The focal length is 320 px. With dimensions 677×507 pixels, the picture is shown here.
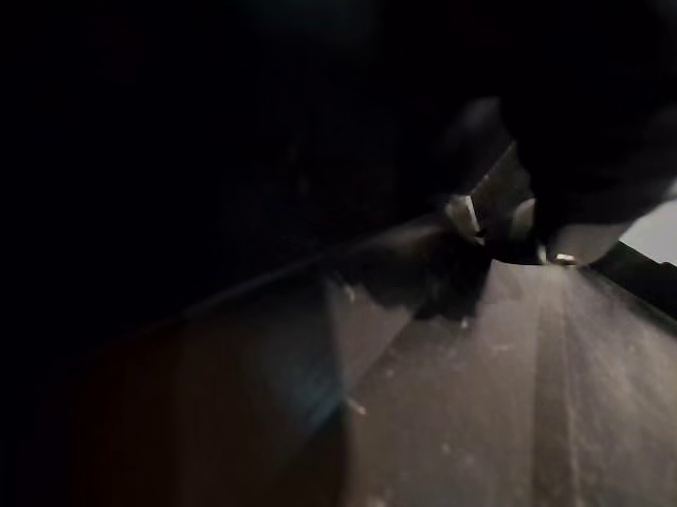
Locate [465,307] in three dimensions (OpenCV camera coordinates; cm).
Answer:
(2.8, 1.0, 7.5)

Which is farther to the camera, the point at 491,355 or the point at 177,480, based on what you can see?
the point at 491,355

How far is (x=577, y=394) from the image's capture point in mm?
73

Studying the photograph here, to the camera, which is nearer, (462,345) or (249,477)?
(249,477)

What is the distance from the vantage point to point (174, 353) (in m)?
0.049

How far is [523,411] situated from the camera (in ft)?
0.210

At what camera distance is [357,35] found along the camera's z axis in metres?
0.050

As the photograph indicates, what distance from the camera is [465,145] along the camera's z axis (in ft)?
0.212

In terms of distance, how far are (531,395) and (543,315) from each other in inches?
1.00

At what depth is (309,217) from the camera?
62 millimetres

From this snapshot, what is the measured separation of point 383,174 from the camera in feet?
0.219

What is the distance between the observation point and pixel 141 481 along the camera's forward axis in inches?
1.61

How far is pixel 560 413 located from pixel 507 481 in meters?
0.022

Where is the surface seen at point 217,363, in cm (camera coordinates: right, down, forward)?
(-2.0, 1.5, 5.0)

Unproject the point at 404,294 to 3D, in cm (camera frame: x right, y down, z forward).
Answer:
(1.3, 0.6, 7.0)

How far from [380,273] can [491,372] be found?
0.031 metres

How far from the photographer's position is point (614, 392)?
79 millimetres

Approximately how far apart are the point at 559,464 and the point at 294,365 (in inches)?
2.11

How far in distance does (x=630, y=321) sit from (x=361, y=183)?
4.02 inches
